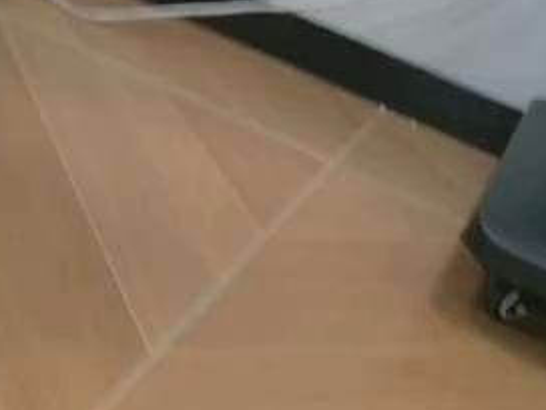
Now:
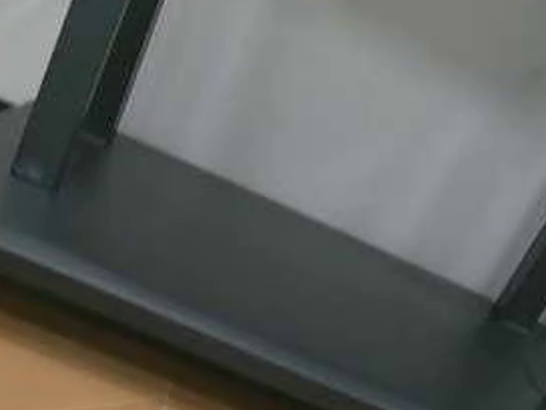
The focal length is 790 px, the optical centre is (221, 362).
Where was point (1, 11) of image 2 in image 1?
[505, 5]
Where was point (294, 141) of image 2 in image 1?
out of view
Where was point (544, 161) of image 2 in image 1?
out of view
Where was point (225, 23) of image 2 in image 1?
out of view
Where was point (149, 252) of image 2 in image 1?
out of view
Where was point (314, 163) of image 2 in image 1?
out of view
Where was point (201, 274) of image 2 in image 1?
out of view
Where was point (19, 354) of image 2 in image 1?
out of view
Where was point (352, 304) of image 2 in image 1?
out of view
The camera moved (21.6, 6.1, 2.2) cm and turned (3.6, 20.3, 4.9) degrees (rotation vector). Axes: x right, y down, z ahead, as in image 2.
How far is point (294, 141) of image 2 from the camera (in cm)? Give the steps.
Same point in image 1: out of view, so can't triangulate
Depth by eye ≈ 96.1 cm
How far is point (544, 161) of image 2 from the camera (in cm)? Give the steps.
Same point in image 1: out of view, so can't triangulate
Depth by eye ≈ 95.9 cm
